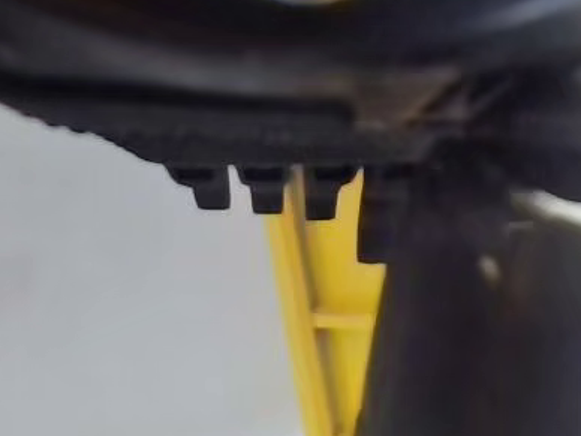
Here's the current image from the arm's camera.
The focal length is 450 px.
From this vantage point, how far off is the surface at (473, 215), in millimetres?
It's roughly 53mm from the lens.
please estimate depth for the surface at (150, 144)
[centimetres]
Estimated at 6.8cm.
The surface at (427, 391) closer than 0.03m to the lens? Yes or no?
no
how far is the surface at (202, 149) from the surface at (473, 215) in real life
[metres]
Roughly 0.040m in a straight line.
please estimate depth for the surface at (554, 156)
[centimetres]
5.3cm, roughly.
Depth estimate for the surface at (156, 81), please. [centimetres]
The camera is 5.3cm from the surface at (156, 81).
